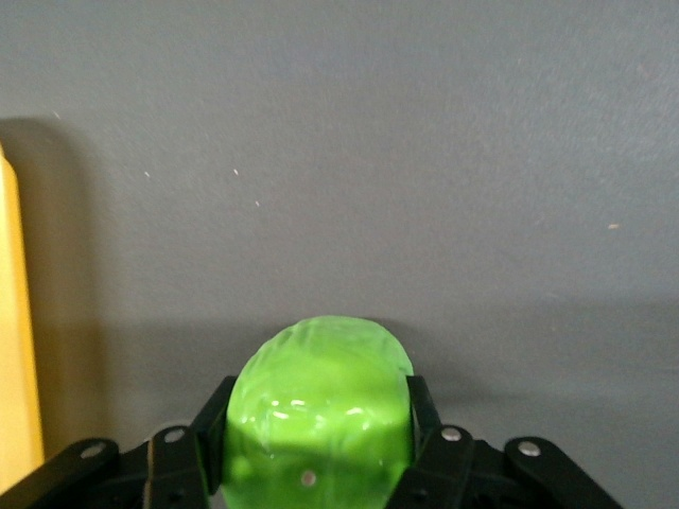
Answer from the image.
Which one's nearer, the surface at (x=337, y=407) or the surface at (x=558, y=383)? Tell me briefly.
Closer: the surface at (x=337, y=407)

What's the range from the camera to the surface at (x=532, y=38)? In inches, please. Tell me briefly.
Approximately 6.9 inches.

Distance, the apple at (x=320, y=407) to the surface at (x=535, y=442)? In inches, please. Answer in a sentence.
They're about 2.3 inches apart.

I'd like the distance from the camera to the surface at (x=227, y=395). In inches, please. Tell me briefly.
5.6 inches from the camera.

Estimate the distance that separates the surface at (x=337, y=407) and the surface at (x=532, y=38). In inches, please. Tell me briefly.
~6.7 inches

What's the depth to the apple at (x=320, y=407)? In inches, please. Tell me briefly.
About 4.6 inches from the camera.

